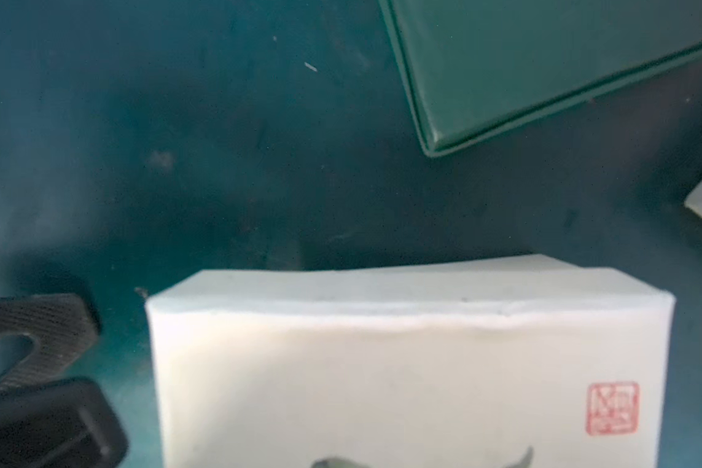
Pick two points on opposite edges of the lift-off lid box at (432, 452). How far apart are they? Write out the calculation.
True size ≈ 8.6 cm
Edge pixels: (163, 452), (657, 452)
Apparent size = 657 − 163 = 494 px
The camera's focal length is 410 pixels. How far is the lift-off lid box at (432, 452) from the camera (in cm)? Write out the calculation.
Depth = focal length × true size ÷ apparent size = 410 × 8.6 ÷ 494 = 7.1 cm
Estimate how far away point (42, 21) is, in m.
0.117
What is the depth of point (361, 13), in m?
0.113
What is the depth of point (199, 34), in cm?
11.6
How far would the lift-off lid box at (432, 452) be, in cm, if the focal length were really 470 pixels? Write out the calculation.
Depth = focal length × true size ÷ apparent size = 470 × 8.6 ÷ 494 = 8.2 cm
